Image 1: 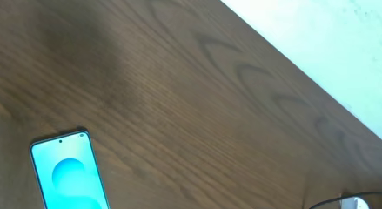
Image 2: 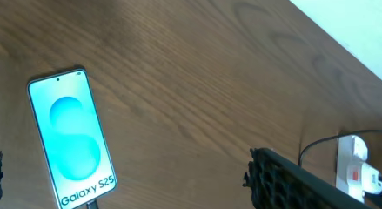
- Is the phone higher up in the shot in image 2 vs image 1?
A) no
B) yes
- B
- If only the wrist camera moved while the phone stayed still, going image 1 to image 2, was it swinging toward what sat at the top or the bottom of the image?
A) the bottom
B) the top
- A
